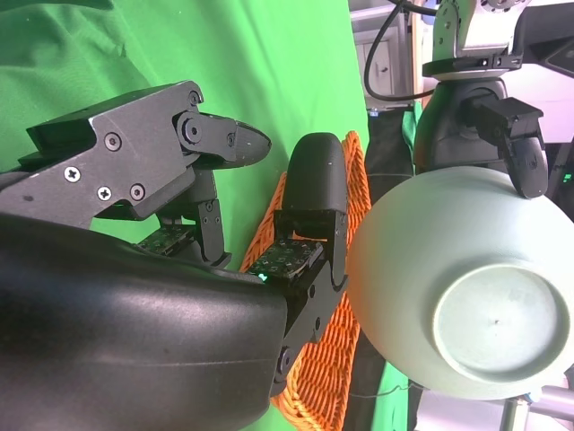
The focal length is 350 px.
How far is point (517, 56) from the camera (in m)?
0.292
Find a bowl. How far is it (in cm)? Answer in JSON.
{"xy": [461, 264], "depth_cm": 23.6}
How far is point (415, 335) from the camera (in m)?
0.259
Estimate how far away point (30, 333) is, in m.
0.056
